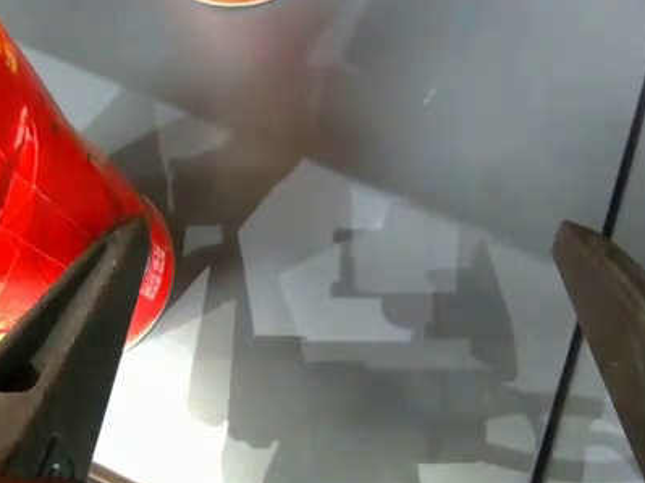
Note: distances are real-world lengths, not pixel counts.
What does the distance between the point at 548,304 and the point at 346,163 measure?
0.09 metres

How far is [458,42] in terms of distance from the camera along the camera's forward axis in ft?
0.79

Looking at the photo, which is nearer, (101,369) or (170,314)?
(101,369)

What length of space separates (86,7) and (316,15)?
0.11 metres

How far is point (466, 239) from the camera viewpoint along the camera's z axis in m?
0.20

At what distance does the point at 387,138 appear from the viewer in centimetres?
22.0

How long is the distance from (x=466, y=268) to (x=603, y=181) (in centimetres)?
7.1

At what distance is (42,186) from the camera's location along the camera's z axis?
0.347 feet

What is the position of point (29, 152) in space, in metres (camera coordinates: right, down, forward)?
(-0.056, -0.017, 0.101)

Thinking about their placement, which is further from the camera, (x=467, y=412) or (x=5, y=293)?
(x=467, y=412)

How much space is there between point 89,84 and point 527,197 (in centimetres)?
19.1

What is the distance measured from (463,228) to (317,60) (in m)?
0.10

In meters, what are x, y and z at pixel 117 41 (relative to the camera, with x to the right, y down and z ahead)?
(-0.093, -0.091, 0.238)

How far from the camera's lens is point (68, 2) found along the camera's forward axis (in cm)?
24.7

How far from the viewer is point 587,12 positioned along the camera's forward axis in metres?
0.25

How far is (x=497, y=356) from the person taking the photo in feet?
0.61

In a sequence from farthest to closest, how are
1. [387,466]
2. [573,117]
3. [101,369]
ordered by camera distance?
[573,117] → [387,466] → [101,369]

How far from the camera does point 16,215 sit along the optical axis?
0.330 ft

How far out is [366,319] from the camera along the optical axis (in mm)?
191

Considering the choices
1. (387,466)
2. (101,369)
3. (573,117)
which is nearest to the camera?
(101,369)

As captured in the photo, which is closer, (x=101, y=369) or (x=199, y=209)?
(x=101, y=369)

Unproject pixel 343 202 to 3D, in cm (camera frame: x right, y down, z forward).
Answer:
(0.8, -1.5, 20.8)

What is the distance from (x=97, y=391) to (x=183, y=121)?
5.98 inches
